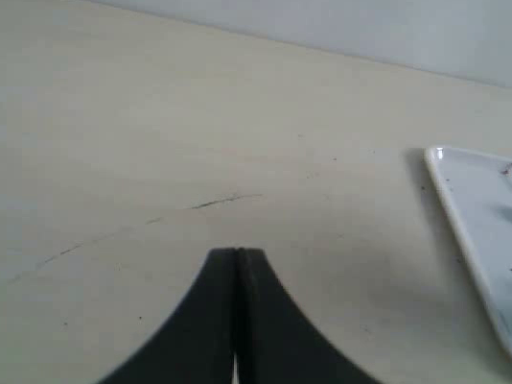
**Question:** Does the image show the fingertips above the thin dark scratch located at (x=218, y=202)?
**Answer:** No.

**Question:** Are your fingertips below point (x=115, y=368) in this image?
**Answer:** No.

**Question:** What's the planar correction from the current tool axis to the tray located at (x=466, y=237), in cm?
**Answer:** The alignment correction needed for the tray located at (x=466, y=237) in the gripper's own frame is 20.3 cm to the right and 14.2 cm down.

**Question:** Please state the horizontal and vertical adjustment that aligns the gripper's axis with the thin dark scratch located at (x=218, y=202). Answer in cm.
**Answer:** The gripper should go 1.6 cm to the left and 10.7 cm down.

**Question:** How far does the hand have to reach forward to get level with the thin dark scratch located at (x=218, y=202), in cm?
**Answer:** Still 26.7 cm.

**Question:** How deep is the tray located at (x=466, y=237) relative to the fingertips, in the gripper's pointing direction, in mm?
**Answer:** I'd say 269 mm.

